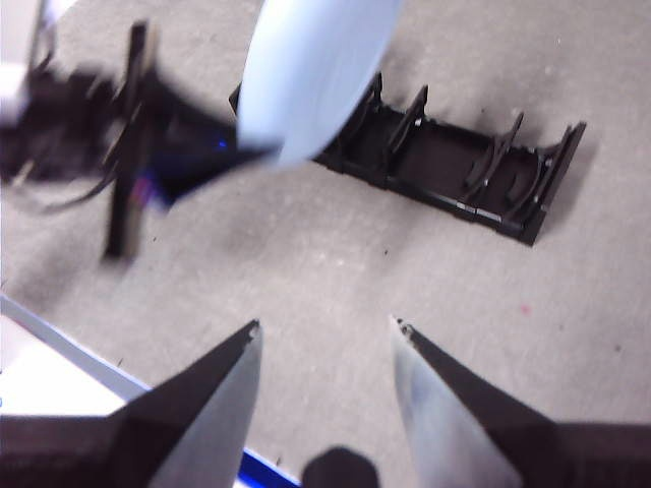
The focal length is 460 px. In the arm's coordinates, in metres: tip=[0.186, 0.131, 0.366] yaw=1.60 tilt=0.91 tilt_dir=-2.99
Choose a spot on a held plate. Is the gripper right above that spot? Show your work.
Held plate: pixel (310, 71)
Going straight down, the gripper lands at: (385, 456)
Gap right in the image ≈ -0.028 m
Gap up in the image ≈ 0.212 m
Image right, in the arm's axes = (cos(yaw), sin(yaw)) = (cos(1.60), sin(1.60)) = (-0.029, 1.000)
Image up, in the arm's axes = (-sin(yaw), cos(yaw)) = (-1.000, -0.029)
Move = gap right × image right + gap up × image up = -0.028 × (-0.029, 1.000) + 0.212 × (-1.000, -0.029) = (-0.211, -0.034) m
Goal = tip + move = (0.186, 0.131) + (-0.211, -0.034) = (-0.025, 0.097) m
Distance to move = √((-0.211)² + (-0.034)²) = 0.214 m
Lined up (within 0.02 m)? 0.214 ≥ 0.02, so no
